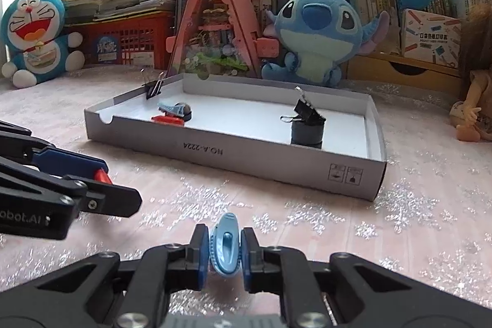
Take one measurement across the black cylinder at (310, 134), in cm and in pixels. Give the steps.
Physical span ≈ 3.3 cm
Opposite edges: (290, 133), (323, 135)
Span in pixels = √((323 − 290)² + (135 − 133)²) = 33 px
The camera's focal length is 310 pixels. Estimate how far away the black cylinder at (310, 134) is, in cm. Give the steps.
Depth = focal length × physical span / span in pixels = 310 × 3.3 / 33 = 31.0 cm
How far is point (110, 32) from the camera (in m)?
0.695
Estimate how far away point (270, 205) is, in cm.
22.5
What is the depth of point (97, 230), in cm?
19.3
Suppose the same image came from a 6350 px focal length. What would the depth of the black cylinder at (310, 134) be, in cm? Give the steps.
Depth = focal length × physical span / span in pixels = 6350 × 3.3 / 33 = 635.0 cm
